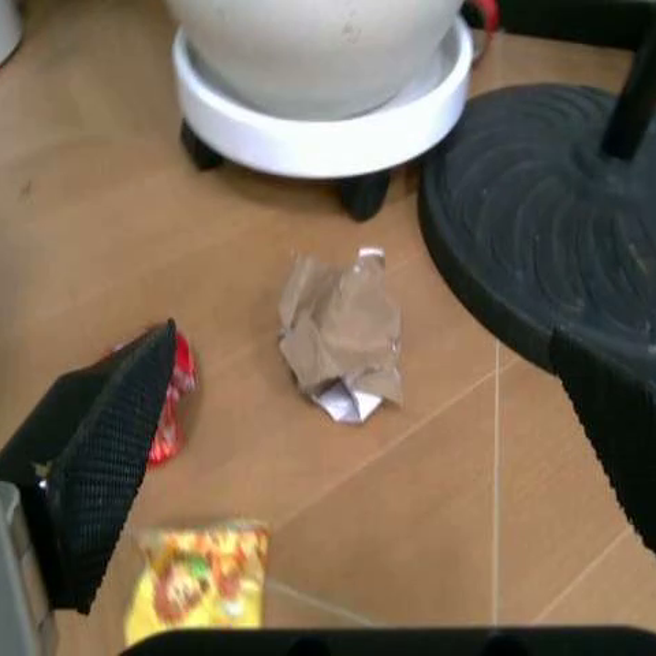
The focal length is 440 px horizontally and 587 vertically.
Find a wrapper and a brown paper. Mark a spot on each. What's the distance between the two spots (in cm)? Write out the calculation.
Wrapper: at (197, 581), depth ≈ 31.7 cm
Brown paper: at (343, 335), depth ≈ 39.0 cm
Difference in the image plane ≈ 17.1 cm
Depth difference = 39.0 − 31.7 = 7.3 cm
Total distance = √(difference in the image plane² + depth difference²) = √(17.1² + 7.3²) = 18.6 cm
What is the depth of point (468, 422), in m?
0.41
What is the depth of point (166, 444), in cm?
38.2
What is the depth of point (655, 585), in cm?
33.3
